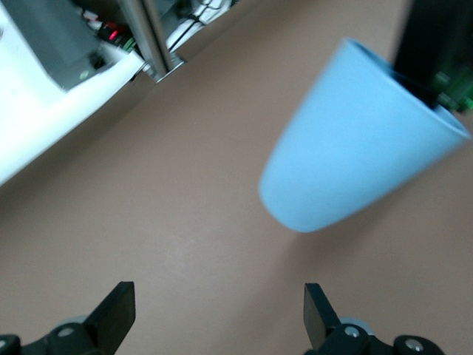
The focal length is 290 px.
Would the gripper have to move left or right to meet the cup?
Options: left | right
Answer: right
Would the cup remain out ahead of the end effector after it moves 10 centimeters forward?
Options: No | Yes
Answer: No
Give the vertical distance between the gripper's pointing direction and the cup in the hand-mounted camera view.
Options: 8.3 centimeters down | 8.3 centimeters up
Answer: 8.3 centimeters up
